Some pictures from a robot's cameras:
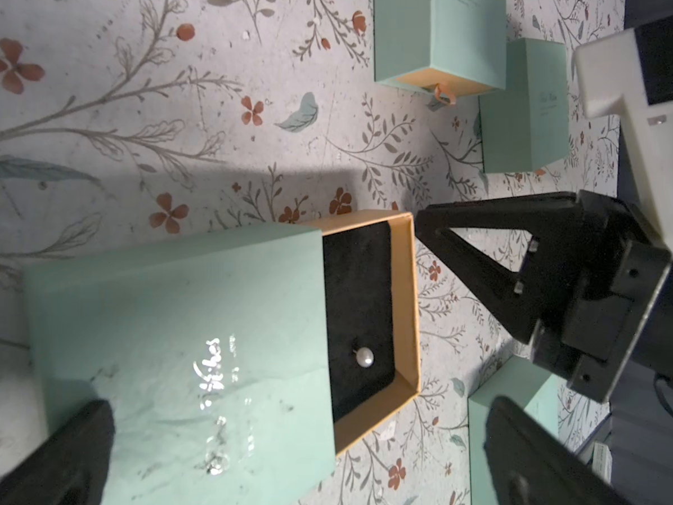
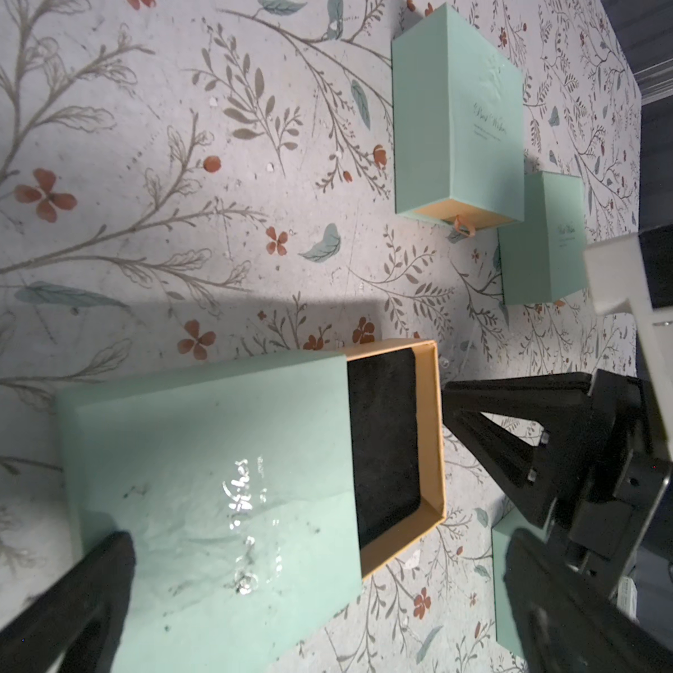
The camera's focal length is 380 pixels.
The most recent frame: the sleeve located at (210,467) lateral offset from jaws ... left 1.1 in
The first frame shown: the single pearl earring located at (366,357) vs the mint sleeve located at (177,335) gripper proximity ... the mint sleeve
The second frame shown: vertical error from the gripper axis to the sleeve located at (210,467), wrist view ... up 0.5 in
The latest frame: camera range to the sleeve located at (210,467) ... 4.0 in
